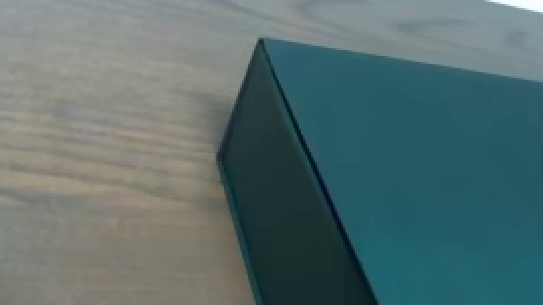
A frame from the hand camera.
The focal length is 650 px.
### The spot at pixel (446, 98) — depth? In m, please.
About 0.329m.

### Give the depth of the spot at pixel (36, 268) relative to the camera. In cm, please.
About 27.7cm.

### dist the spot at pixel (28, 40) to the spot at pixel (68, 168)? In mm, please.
About 115mm.

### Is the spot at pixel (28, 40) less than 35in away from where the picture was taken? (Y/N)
Y.

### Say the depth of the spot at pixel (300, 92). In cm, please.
About 29.0cm.

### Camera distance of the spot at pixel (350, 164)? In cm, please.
About 25.9cm.

